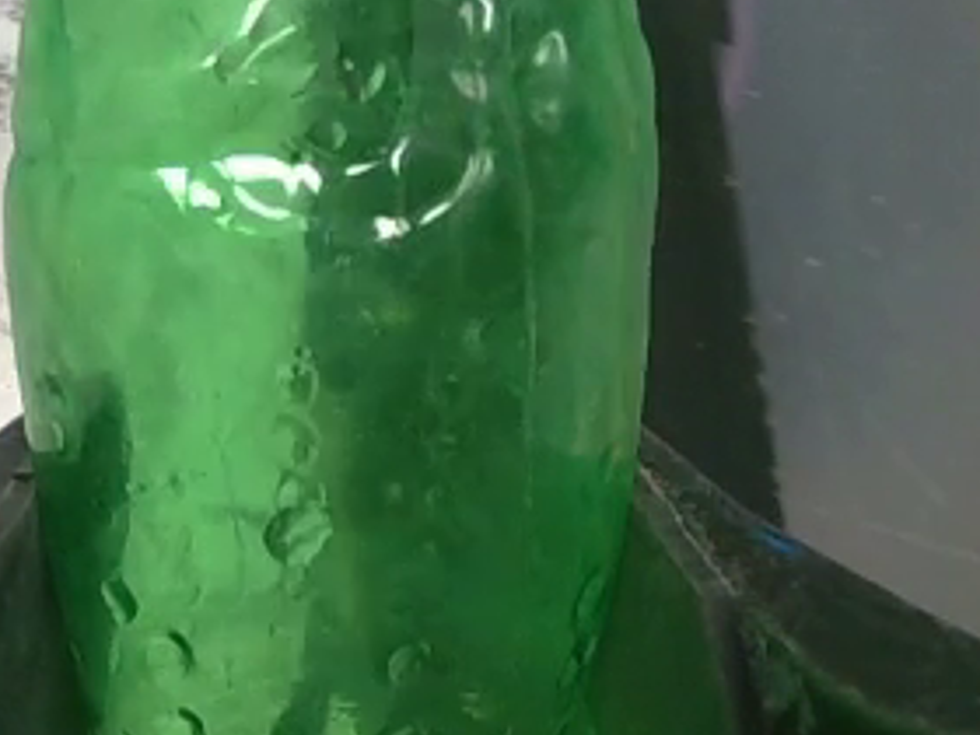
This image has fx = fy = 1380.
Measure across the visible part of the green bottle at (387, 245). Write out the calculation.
True size ≈ 5.1 cm
Opposite edges: (12, 245), (649, 245)
Apparent size = 649 - 12 = 637 px
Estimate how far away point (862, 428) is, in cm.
39.9
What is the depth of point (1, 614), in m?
0.102
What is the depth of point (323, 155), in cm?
9.5
